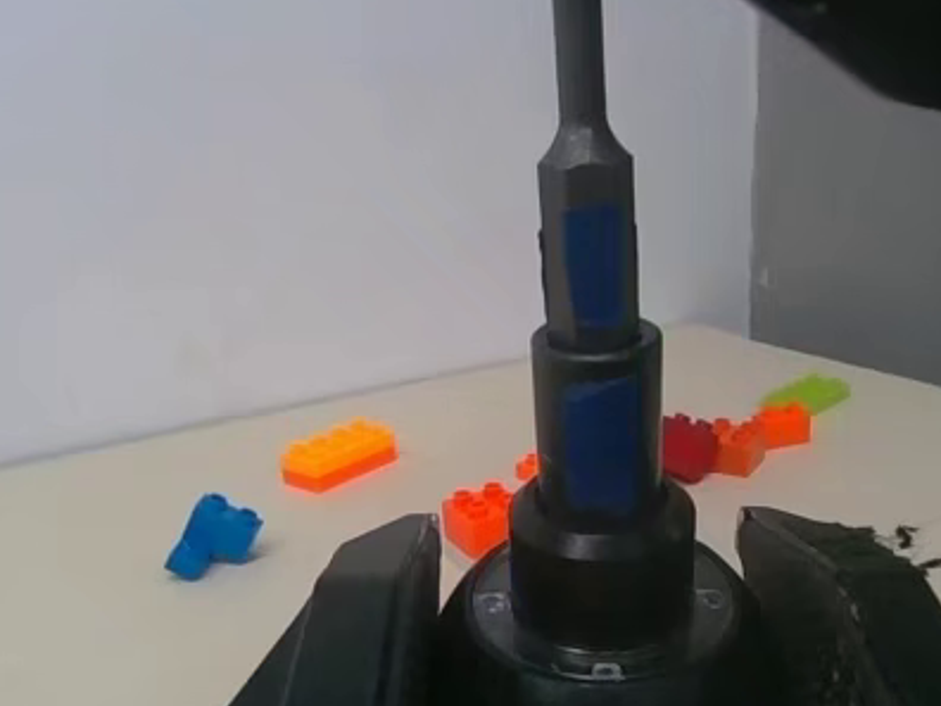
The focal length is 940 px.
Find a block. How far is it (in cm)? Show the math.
Pixel: (348, 452)
Endpoints: (283, 477), (392, 436)
Size in pixels = √((392 - 283)² + (477 - 436)²) = 116 px
Actual size ≈ 6.9 cm
Distance from the camera = focal length × actual size / size in pixels = 940 × 6.9 / 116 = 55.9 cm
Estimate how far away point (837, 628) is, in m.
0.073
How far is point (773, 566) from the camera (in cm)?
8.7
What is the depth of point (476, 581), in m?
0.090
